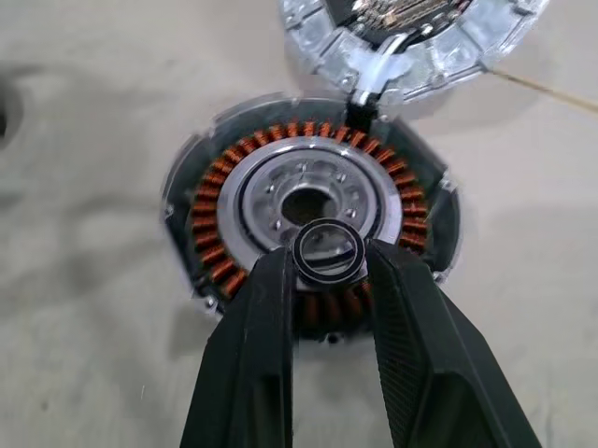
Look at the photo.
farther from camera: the spot at <208, 311> or the spot at <256, 326>?
(a) the spot at <256, 326>
(b) the spot at <208, 311>
Answer: b
Looking at this photo, what's the depth of the spot at <459, 67>?
(a) 7 cm
(b) 22 cm
(c) 13 cm
(d) 38 cm
Answer: c
Is it more than 7.2 cm from the camera to the spot at <18, 371>?
(a) No
(b) Yes
Answer: b
How much distance separates the camera from the spot at <40, 394>?
(a) 3 cm
(b) 12 cm
(c) 6 cm
Answer: b
Guess how far the spot at <90, 249> is from the lens.
(a) 35 cm
(b) 9 cm
(c) 14 cm
(d) 23 cm
Answer: c
What's the z-distance of the spot at <65, 361> from the camera?
(a) 12 cm
(b) 23 cm
Answer: a
Based on this photo, what's the distance between the spot at <65, 361> and the spot at <90, 249>?
(a) 2 cm
(b) 4 cm
Answer: b
